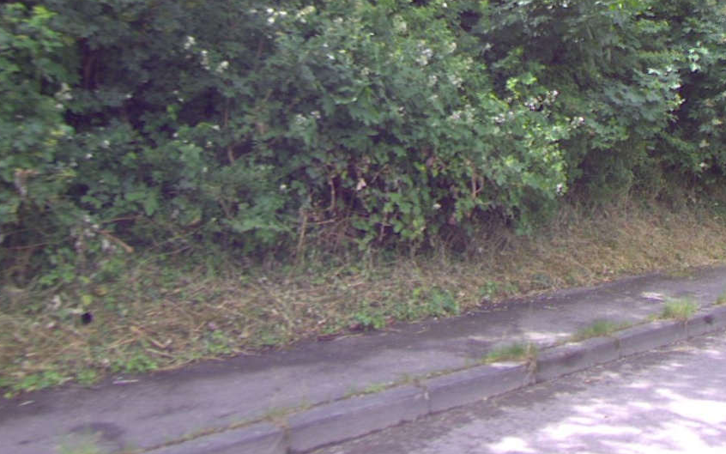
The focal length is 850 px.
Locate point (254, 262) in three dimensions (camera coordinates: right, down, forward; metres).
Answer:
(-0.84, 0.26, 6.62)

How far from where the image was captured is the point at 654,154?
34.8 ft

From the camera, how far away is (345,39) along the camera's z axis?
712 cm

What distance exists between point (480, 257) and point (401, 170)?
4.67 feet

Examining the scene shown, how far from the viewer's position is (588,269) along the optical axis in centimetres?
874

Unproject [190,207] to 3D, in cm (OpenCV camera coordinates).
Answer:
(-124, -14, 609)

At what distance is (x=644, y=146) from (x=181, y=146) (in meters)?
6.23

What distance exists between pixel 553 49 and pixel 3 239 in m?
5.70

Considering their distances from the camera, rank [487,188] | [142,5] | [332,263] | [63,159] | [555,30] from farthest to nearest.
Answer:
1. [555,30]
2. [487,188]
3. [332,263]
4. [142,5]
5. [63,159]

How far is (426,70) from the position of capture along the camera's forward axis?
7807 mm

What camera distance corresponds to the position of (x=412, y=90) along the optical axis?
281 inches

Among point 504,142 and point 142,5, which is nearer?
point 142,5

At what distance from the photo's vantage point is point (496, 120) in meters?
7.57

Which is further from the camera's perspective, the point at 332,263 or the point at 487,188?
the point at 487,188

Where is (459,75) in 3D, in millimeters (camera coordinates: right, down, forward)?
(896, -1348, 7862)

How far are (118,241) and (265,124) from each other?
1334 millimetres

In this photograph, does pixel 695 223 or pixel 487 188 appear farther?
pixel 695 223

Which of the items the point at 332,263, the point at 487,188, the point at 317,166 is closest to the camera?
the point at 317,166

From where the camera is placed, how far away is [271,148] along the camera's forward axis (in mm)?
6693

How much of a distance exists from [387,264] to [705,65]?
5.70 metres

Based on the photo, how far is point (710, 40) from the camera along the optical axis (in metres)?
10.6

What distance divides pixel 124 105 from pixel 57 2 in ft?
5.57

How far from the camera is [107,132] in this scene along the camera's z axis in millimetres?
5938
